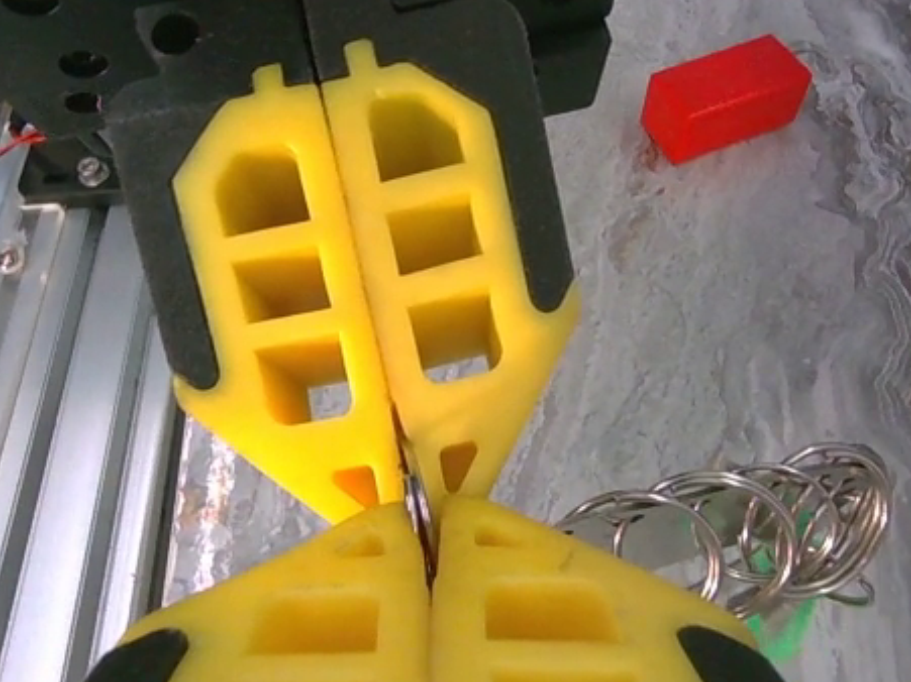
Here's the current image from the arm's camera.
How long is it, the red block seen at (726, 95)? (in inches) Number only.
2.7

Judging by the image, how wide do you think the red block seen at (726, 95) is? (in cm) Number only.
3.9

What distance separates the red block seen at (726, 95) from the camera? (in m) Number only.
0.318

